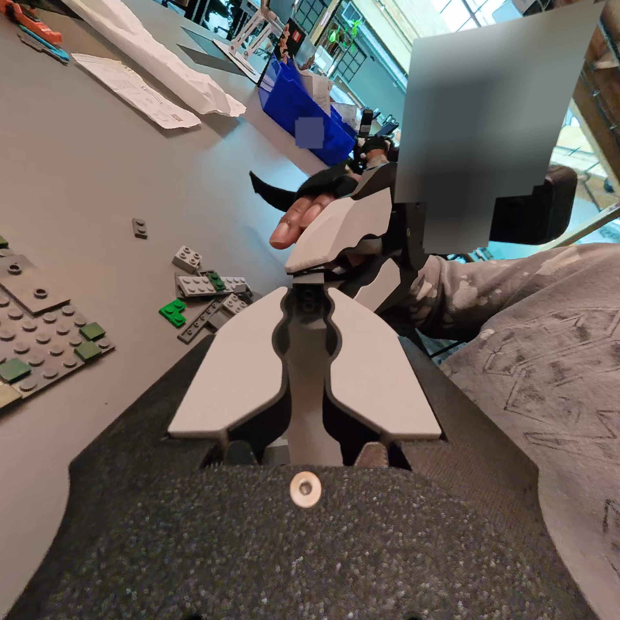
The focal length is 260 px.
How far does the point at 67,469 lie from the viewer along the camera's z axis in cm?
10.6

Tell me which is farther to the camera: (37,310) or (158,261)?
(158,261)

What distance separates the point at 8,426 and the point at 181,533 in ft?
0.38

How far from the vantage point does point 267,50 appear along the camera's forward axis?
1.50 meters

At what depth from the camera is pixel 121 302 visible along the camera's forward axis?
159 millimetres

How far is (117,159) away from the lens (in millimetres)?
224

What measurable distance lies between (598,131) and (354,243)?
586.4 cm

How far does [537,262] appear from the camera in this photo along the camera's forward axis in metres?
0.32

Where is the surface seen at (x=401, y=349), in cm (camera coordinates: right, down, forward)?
(3.1, 1.4, 8.9)

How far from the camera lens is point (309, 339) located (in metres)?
0.26

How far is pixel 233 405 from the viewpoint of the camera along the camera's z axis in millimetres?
69

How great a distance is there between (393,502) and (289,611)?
0.02 m

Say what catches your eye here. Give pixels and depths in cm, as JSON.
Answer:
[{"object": "bright green L-shaped plate", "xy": [173, 312], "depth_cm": 17.3}, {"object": "blue bin", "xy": [302, 104], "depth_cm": 69.1}, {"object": "grey tabletop", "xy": [100, 174], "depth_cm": 20.3}, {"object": "large studded grey baseplate", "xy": [43, 335], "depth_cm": 12.1}]

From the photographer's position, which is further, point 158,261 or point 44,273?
point 158,261

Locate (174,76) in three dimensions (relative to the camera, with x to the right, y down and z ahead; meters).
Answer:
(-0.178, -0.307, 0.342)

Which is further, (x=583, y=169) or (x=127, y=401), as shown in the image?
(x=583, y=169)

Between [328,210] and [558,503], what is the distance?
0.24 meters

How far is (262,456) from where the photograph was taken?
0.476 ft
